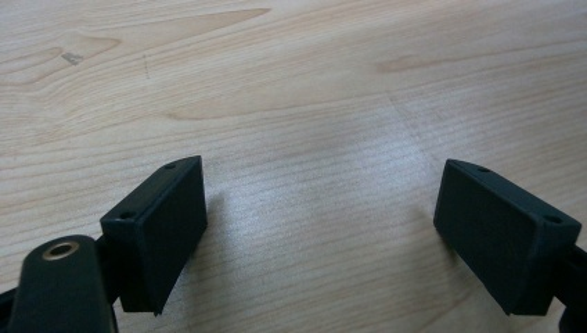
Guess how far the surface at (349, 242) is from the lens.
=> 10cm
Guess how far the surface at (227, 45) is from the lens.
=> 14cm
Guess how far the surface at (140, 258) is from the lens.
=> 6cm
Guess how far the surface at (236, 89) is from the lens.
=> 13cm
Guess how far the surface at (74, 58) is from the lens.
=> 13cm
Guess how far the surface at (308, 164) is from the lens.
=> 11cm
